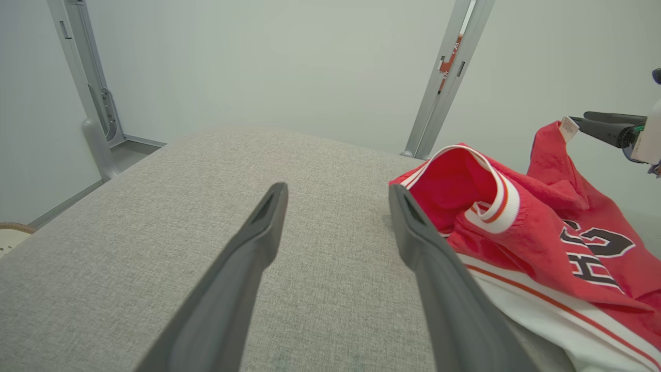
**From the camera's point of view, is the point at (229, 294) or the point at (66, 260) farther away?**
The point at (66, 260)

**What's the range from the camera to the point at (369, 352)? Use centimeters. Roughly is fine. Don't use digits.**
Seventeen centimetres

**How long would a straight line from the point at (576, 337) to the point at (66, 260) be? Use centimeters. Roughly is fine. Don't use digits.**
Forty centimetres

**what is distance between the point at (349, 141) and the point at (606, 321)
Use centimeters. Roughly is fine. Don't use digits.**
Sixty-five centimetres

